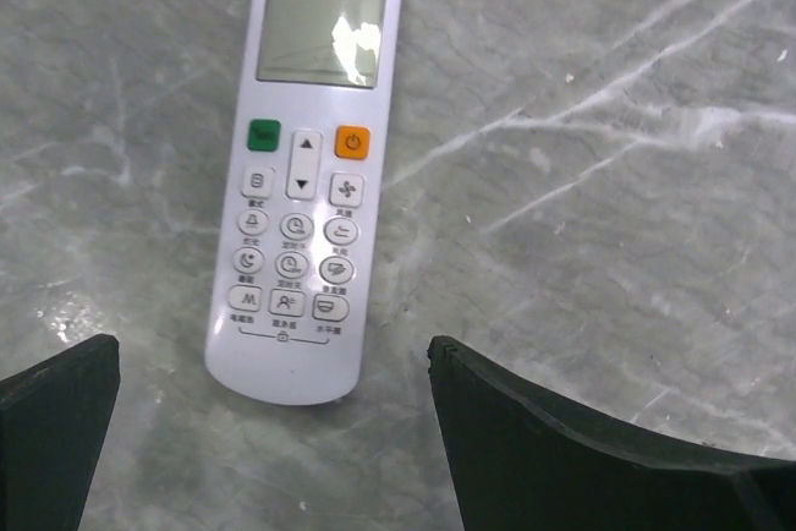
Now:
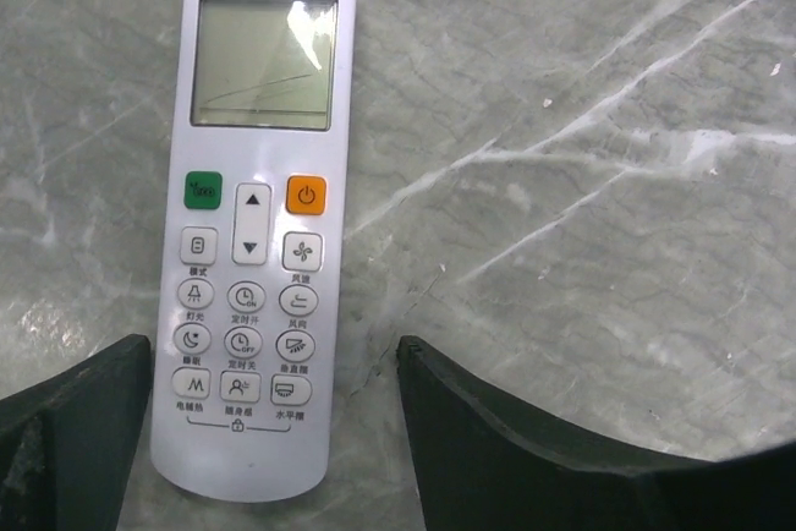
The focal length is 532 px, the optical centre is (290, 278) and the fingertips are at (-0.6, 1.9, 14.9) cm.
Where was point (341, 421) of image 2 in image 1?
[372, 349]
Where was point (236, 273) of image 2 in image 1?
[289, 206]
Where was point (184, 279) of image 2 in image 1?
[243, 209]
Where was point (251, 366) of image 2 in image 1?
[297, 285]
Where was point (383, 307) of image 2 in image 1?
[413, 251]
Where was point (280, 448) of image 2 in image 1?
[318, 357]
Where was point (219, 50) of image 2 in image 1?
[283, 18]
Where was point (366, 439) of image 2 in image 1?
[392, 367]
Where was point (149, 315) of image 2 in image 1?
[207, 247]
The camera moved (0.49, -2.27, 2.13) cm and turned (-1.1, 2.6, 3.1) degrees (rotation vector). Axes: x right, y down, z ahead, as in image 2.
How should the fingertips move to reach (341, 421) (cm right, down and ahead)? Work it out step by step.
In image 1: (372, 349)
Lens distortion: small
Corrected for the turn = (372, 349) rotated by (1.1, -2.6, -3.1) degrees = (351, 334)
Disparity in y = 334 - 421 = -87 px
Pixels from centre = 334 - 278 = 56 px
Depth = (focal length · move down - pixels from centre · move ahead) / disparity = (532 · (-2.27) - 56 · 2.13) / (-87) = (-1207.64 - 119.28) / (-87) = -1326.92 / (-87) = 15.3 cm
Right of the camera = (x - centre x) · depth / focal length = (341 - 290) · 15.3 / 532 = 1.5 cm
Down from the camera = (y - centre y) · depth / focal length = (421 - 278) · 15.3 / 532 = 4.1 cm
Offset = (right, down, depth) - fingertips = (1.5, 4.1, 15.3) - (-0.6, 1.9, 14.9) = (2.1, 2.2, 0.4) cm
Would the fingertips close on that exact spot? maybe
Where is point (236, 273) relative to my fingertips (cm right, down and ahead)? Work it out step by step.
In image 1: (289, 206)
Lens distortion: small
Corrected for the turn = (289, 206) rotated by (1.1, -2.6, -3.1) degrees = (261, 196)
Disparity in y = 196 - 273 = -77 px
Pixels from centre = 196 - 278 = -82 px
Depth = (focal length · move down - pixels from centre · move ahead) / disparity = (532 · (-2.27) - (-82) · 2.13) / (-77) = (-1207.64 - (-174.66)) / (-77) = -1032.98 / (-77) = 13.4 cm
Right of the camera = (x - centre x) · depth / focal length = (236 - 290) · 13.4 / 532 = -1.4 cm
Down from the camera = (y - centre y) · depth / focal length = (273 - 278) · 13.4 / 532 = -0.1 cm
Offset = (right, down, depth) - fingertips = (-1.4, -0.1, 13.4) - (-0.6, 1.9, 14.9) = (-0.8, -2.0, -1.5) cm
Would the fingertips close on that exact spot? no
